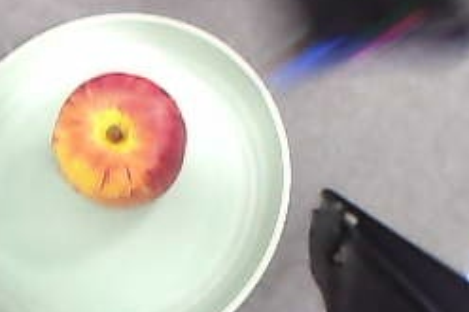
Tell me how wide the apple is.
7.1 centimetres
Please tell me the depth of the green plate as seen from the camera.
46.4 centimetres
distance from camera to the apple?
45.0 centimetres
